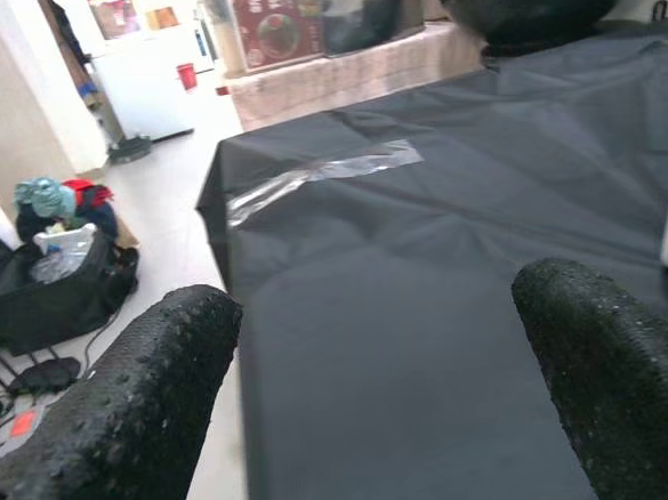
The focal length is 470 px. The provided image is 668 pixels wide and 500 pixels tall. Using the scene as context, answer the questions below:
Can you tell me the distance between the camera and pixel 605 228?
25.1 centimetres

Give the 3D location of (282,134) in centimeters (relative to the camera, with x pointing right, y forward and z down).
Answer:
(-6.0, 55.2, -13.7)

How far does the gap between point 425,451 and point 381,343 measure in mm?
60

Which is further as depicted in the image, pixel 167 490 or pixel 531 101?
pixel 531 101

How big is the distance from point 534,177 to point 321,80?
2.553 ft

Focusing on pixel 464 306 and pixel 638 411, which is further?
pixel 464 306

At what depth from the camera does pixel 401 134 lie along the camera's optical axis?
0.458 m

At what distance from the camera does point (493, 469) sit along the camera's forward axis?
0.150 metres

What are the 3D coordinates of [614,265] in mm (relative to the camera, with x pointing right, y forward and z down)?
(139, 224, 8)

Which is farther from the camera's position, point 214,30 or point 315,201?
point 214,30

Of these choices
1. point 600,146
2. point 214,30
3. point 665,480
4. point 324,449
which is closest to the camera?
point 665,480

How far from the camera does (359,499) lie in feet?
0.498

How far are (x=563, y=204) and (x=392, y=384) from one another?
17.1 centimetres

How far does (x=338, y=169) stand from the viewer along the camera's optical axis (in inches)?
16.13

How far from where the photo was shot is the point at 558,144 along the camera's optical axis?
0.359 m

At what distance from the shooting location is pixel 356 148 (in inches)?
17.50

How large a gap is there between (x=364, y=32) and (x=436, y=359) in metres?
0.957

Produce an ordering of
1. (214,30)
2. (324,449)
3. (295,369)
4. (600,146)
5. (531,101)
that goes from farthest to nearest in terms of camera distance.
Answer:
(214,30)
(531,101)
(600,146)
(295,369)
(324,449)

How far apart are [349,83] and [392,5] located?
7.77 inches

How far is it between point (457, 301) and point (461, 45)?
97.1 centimetres

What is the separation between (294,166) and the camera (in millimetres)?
440

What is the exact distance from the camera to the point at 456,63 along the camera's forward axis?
1052 mm

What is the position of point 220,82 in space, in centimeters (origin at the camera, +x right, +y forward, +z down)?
(-24.4, 101.3, -36.3)
